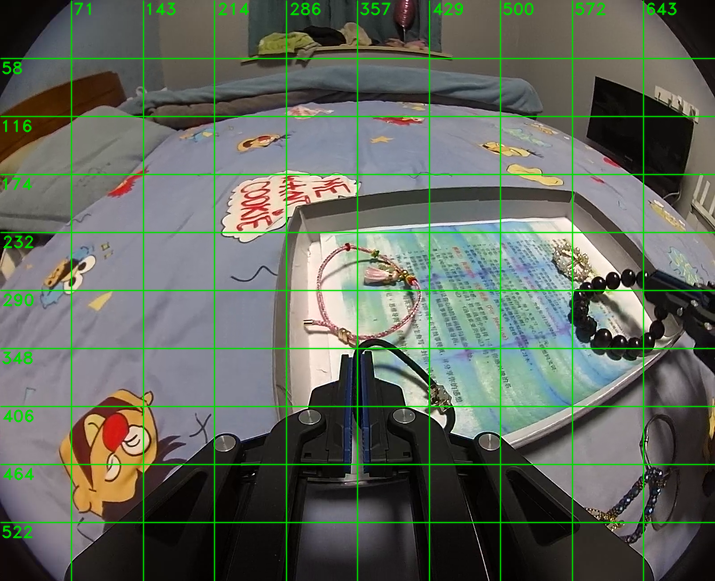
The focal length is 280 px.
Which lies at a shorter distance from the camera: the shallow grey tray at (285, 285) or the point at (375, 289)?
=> The shallow grey tray at (285, 285) is closest.
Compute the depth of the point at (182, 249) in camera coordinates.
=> About 22.2 cm.
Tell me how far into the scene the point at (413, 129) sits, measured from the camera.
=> Estimated at 49.8 cm.
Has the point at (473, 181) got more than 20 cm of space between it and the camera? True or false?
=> True.
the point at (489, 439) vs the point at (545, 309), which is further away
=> Farther: the point at (545, 309)
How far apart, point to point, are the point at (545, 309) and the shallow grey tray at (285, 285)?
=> It comes to 17.2 cm.
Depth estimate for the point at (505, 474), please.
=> 4.8 cm, roughly.
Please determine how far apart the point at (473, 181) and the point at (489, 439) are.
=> Just about 31.9 cm.
